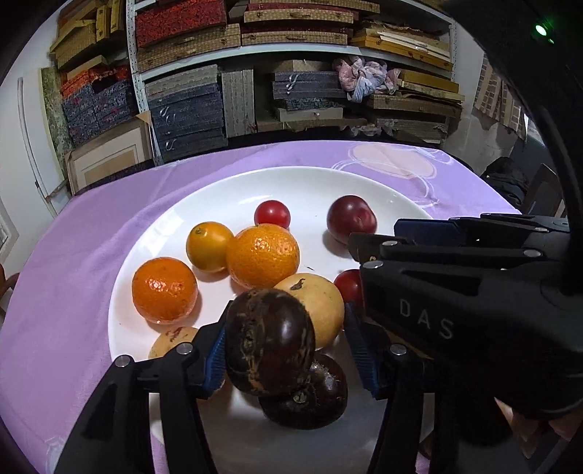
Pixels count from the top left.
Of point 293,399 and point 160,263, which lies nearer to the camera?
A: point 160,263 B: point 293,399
B

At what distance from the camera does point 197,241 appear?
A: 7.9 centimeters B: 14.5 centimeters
B

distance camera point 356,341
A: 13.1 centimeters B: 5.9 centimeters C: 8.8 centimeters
C

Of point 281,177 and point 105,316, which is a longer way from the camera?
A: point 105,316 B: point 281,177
B

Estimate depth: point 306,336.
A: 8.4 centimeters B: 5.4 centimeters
A

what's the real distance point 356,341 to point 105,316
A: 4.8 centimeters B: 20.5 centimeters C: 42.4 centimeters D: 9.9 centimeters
B

